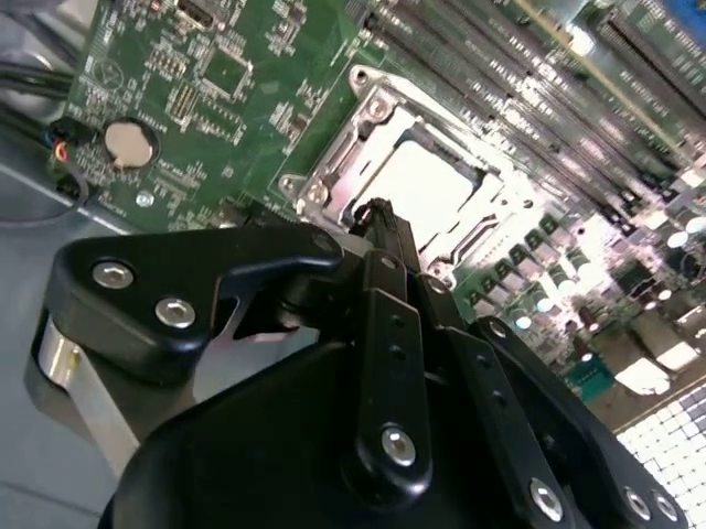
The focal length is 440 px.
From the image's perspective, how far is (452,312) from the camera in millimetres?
118

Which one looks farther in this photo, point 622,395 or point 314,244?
point 622,395

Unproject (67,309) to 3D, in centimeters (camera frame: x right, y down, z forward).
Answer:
(-4.6, 0.8, 7.0)

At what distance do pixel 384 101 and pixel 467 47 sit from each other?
37 mm

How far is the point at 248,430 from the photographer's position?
0.213 feet

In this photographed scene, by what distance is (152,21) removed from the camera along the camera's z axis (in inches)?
6.57

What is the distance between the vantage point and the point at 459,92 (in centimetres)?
17.4

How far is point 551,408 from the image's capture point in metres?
0.099

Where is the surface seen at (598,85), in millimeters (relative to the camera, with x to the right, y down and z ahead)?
(98, -70, 172)

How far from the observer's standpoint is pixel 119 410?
0.067 m

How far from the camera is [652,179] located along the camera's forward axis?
0.610 feet

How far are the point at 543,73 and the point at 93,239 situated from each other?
0.547ft

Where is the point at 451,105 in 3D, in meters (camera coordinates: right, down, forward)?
(0.041, -0.064, 0.177)

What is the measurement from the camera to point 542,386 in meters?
0.104

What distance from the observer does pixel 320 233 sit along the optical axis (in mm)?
122

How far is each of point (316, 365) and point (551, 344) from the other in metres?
0.205

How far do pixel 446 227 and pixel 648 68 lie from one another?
0.097 meters

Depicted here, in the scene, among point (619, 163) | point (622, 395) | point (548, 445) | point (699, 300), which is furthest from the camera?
point (622, 395)

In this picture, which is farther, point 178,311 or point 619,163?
point 619,163

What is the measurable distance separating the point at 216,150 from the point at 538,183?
14.5 cm

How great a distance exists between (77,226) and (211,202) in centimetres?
6.0

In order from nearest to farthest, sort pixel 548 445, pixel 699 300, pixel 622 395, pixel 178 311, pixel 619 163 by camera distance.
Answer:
pixel 178 311 < pixel 548 445 < pixel 619 163 < pixel 699 300 < pixel 622 395

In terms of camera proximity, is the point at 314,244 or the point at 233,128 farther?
the point at 233,128
